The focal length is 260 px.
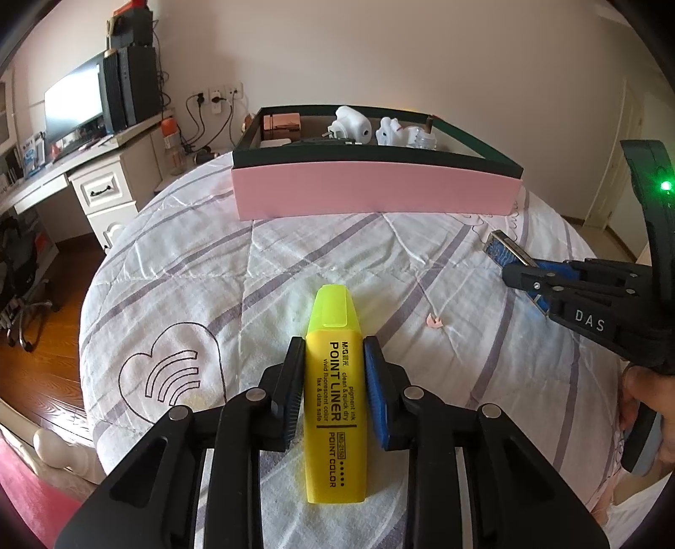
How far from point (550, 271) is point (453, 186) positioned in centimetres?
11.4

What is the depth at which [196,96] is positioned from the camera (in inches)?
35.13

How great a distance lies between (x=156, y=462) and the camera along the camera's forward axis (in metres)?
0.046

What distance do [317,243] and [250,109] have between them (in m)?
1.201

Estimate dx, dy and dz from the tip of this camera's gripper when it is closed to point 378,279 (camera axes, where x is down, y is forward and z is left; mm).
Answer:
(-34, 24, -29)

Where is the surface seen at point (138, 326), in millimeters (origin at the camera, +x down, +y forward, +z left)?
(28, 117, 110)

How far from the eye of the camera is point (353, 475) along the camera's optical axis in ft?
0.238

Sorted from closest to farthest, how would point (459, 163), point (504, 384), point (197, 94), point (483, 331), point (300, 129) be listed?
point (504, 384), point (483, 331), point (459, 163), point (300, 129), point (197, 94)

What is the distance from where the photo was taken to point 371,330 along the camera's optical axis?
129 mm

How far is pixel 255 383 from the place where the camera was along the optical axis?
105 mm

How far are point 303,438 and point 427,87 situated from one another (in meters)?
1.502

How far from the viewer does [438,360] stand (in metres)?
0.117

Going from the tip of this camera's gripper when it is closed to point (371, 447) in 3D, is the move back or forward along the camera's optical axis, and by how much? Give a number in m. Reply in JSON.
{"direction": "back", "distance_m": 0.043}

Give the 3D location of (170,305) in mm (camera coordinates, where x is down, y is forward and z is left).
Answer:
(16, 131, 94)

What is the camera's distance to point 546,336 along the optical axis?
12.4 cm

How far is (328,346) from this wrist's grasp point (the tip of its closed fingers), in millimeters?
28

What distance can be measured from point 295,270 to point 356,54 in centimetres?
128.0

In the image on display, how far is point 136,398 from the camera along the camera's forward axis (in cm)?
9.0

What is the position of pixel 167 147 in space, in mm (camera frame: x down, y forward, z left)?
(-534, 816, 670)

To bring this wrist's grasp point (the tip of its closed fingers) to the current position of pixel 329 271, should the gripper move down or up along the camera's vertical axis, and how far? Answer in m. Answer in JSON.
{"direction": "up", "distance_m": 0.038}

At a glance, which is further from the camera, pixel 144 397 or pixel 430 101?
pixel 430 101

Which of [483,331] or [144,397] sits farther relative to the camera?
[483,331]

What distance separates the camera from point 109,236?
0.772 m

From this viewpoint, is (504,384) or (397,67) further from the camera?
(397,67)

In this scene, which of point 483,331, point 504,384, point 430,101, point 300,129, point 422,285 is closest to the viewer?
point 504,384

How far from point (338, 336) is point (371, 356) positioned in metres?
0.016

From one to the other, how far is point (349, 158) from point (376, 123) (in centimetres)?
24.0
